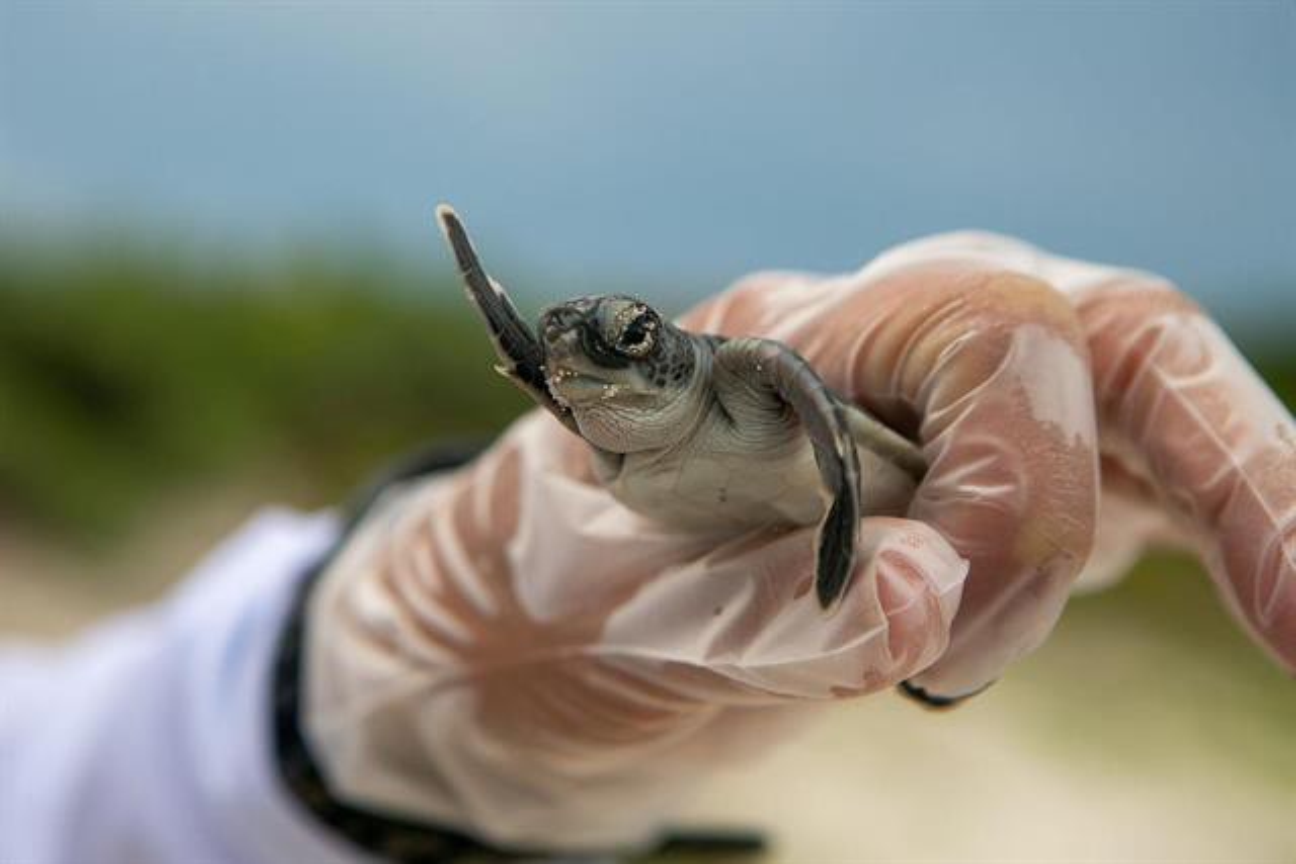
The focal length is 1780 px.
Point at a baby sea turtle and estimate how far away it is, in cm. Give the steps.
Pixel: (701, 417)
Endpoints: (438, 219), (904, 510)
Size in pixels = √((904 − 438)² + (510 − 219)²) = 549 px
Real size ≈ 7.5 cm
Depth = focal length × real size ÷ size in pixels = 1780 × 7.5 ÷ 549 = 24.3 cm
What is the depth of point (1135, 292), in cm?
28.4
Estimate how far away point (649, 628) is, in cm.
29.0
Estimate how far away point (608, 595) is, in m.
0.302
